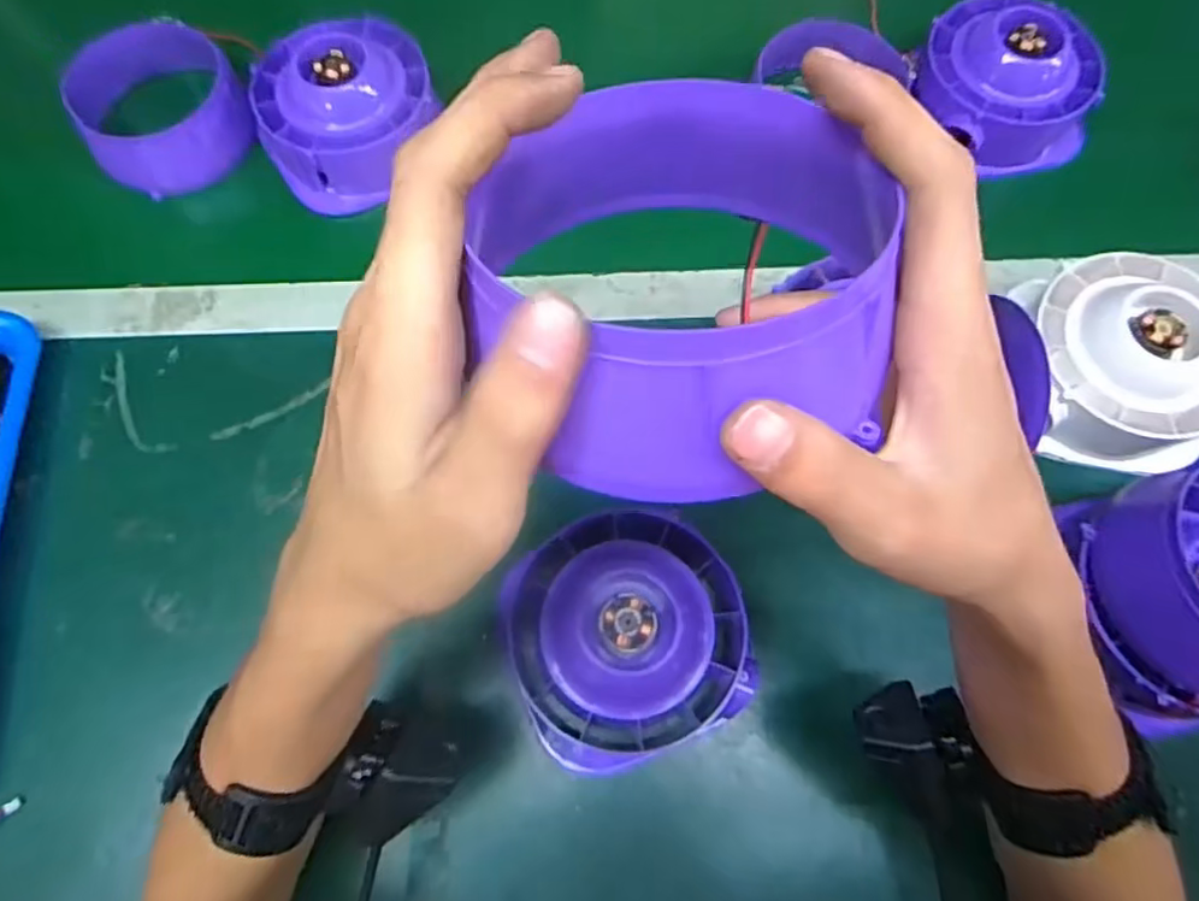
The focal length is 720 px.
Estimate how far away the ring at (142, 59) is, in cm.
54.7
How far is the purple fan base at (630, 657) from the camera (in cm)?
40.5
